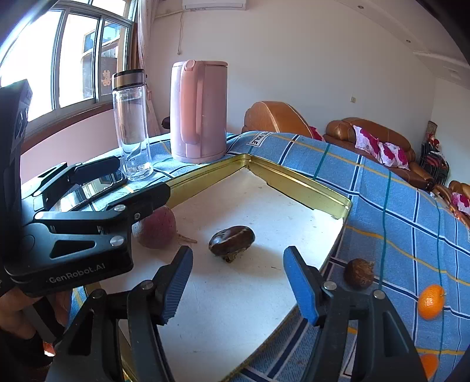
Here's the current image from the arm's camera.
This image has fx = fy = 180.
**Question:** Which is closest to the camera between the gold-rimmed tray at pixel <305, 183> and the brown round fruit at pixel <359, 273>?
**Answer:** The brown round fruit.

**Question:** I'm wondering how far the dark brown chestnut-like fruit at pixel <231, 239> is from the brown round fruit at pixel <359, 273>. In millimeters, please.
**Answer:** About 142 millimeters.

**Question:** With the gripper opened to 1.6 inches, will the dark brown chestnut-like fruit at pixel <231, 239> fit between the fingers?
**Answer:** yes

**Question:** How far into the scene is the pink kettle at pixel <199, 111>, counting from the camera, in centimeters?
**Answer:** Approximately 30.1 centimeters.

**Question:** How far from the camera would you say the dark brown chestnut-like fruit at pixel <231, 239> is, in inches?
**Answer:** Looks like 6.2 inches.

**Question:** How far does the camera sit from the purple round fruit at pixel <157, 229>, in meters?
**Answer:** It's 0.164 meters away.

